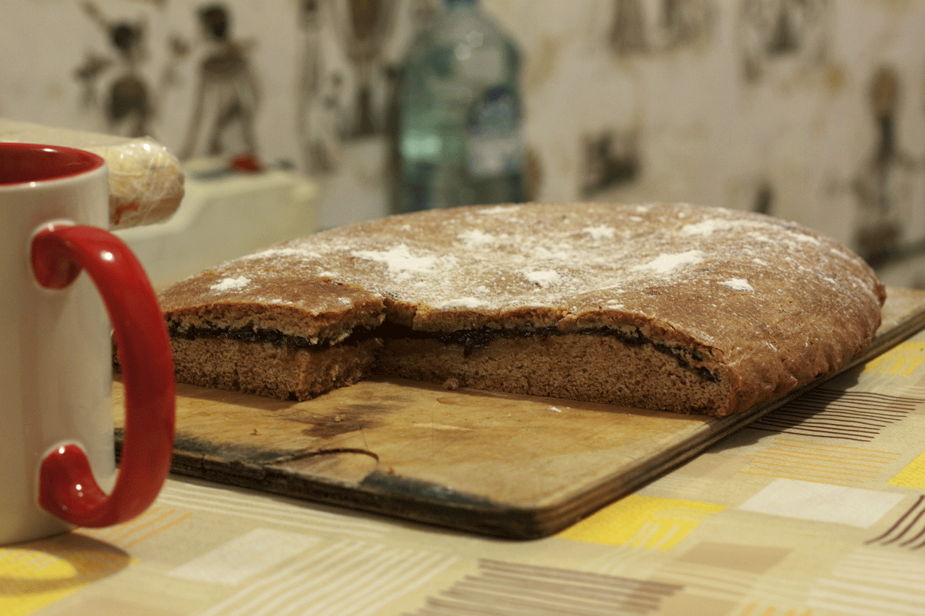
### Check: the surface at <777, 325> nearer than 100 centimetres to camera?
yes

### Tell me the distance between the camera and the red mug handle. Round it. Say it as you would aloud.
thirty-six centimetres

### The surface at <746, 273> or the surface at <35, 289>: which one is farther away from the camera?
the surface at <746, 273>

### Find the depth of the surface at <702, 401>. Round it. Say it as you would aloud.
forty-seven centimetres

